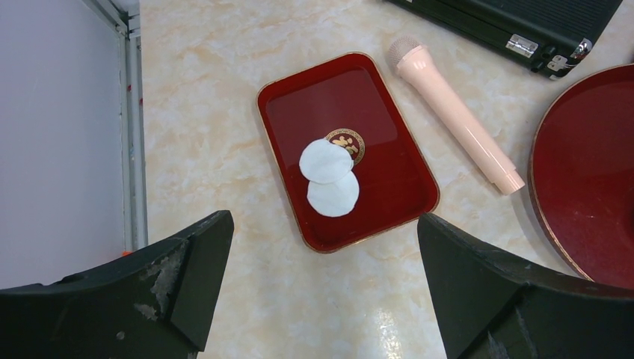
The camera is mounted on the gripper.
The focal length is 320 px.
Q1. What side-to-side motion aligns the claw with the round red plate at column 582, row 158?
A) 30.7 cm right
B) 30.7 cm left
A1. A

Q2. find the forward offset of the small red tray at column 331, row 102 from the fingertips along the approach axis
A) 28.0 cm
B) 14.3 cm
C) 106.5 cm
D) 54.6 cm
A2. A

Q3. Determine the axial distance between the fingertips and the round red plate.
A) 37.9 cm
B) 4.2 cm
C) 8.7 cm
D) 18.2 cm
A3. D

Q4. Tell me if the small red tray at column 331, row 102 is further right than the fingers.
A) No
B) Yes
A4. B

